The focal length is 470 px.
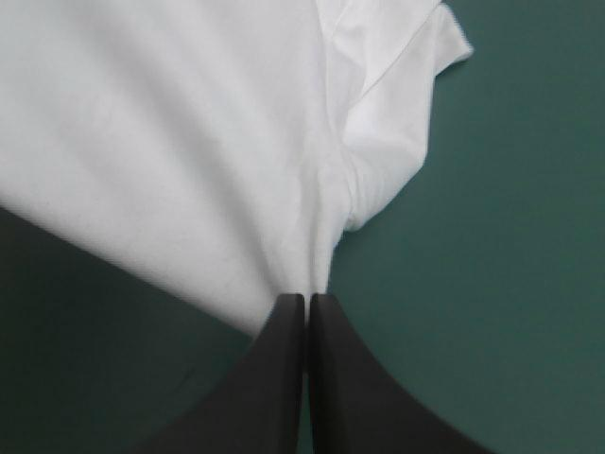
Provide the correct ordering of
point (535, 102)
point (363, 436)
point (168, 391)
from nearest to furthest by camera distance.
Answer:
point (363, 436), point (168, 391), point (535, 102)

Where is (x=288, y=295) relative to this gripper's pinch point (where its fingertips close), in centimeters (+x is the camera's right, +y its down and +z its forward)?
(-0.5, -1.0, -0.5)

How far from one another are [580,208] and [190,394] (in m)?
0.237

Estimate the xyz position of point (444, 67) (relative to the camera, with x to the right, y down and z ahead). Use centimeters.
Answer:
(8.7, -8.3, 28.4)

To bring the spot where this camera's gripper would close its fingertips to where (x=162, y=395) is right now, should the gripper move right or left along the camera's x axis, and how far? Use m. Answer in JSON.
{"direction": "left", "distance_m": 0.069}

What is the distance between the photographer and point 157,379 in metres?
0.231

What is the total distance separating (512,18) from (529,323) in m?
0.192

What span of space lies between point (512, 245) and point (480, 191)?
35mm

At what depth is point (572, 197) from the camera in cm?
27.3

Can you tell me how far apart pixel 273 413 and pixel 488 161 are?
0.797 feet

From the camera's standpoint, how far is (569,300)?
25.7 centimetres

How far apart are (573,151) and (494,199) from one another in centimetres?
5.9

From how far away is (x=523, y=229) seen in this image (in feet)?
0.873

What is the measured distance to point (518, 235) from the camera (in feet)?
0.869

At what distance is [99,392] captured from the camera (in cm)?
22.8

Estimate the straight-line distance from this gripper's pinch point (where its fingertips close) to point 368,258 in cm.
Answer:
13.9

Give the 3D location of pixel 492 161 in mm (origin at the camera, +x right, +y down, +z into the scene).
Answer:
(112, -26, 276)

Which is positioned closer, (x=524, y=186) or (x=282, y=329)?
(x=282, y=329)

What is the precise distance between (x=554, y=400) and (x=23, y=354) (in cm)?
26.8

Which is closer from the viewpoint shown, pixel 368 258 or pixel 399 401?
pixel 399 401

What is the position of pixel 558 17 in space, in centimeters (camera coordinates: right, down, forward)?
(16.8, -12.3, 30.8)

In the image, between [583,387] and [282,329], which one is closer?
[282,329]

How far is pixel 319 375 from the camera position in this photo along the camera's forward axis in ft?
0.293

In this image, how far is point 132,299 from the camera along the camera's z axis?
0.238m

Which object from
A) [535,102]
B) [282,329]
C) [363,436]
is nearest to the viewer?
[363,436]

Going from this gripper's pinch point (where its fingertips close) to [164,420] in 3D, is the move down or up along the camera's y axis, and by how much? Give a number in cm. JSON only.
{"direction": "down", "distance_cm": 7.1}

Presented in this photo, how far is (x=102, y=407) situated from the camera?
226 millimetres
